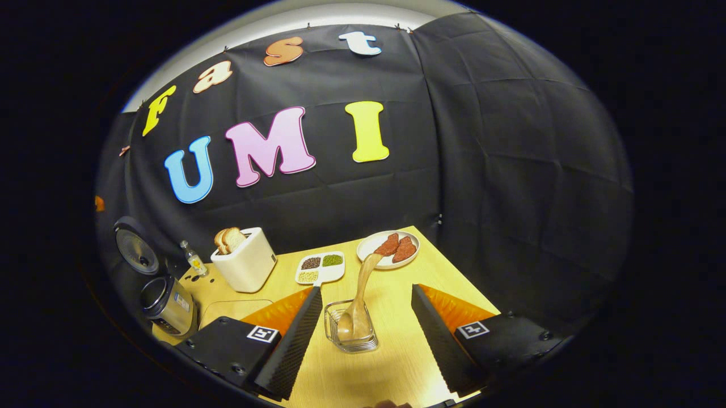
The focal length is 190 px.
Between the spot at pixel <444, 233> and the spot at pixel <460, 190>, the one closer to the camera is the spot at pixel <460, 190>.
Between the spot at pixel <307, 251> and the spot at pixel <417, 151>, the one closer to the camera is the spot at pixel <307, 251>.
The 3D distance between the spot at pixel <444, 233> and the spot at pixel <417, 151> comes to 50.9 cm.
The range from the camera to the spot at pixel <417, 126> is 75.1 cm.
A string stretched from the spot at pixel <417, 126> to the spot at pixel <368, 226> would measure 57.7 cm.
